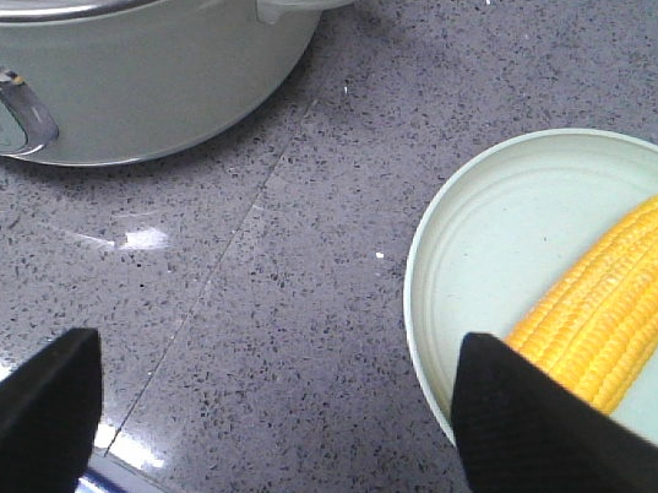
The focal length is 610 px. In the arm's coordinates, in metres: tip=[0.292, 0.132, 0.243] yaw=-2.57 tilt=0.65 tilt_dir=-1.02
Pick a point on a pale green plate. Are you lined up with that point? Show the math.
Pale green plate: pixel (479, 256)
Where the gripper would land, going straight down: (266, 392)
Gap right in the image ≈ 0.110 m
Gap up in the image ≈ 0.069 m
Image right, in the arm's axes = (cos(yaw), sin(yaw)) = (cos(-2.57), sin(-2.57)) = (-0.841, -0.541)
Image up, in the arm's axes = (-sin(yaw), cos(yaw)) = (0.541, -0.841)
Move = gap right * image right + gap up * image up = 0.110 * (-0.841, -0.541) + 0.069 * (0.541, -0.841) = (-0.055, -0.118) m
Goal = tip + move = (0.292, 0.132) + (-0.055, -0.118) = (0.237, 0.014) m
Distance to move = sqrt((-0.055)^2 + (-0.118)^2) = 0.130 m
Lined up (within 0.02 m)? 0.130 >= 0.02, so no
